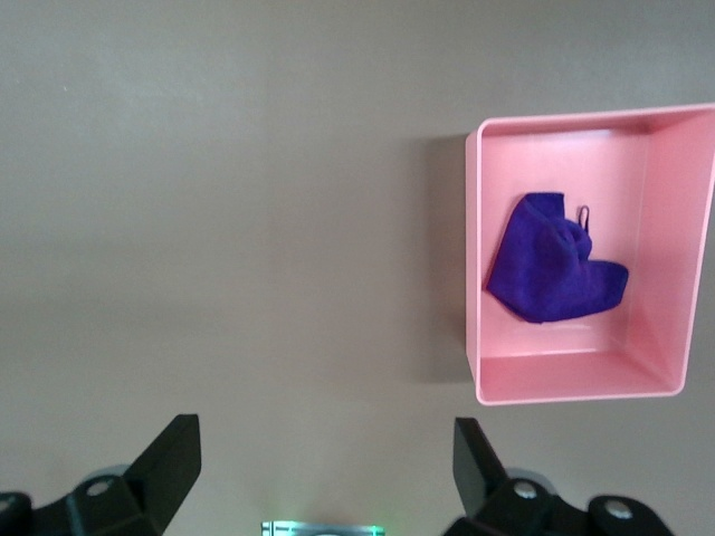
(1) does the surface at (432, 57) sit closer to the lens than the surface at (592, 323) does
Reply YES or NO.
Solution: YES
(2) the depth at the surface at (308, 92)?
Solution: about 0.514 meters
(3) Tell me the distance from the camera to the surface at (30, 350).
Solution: about 0.611 meters
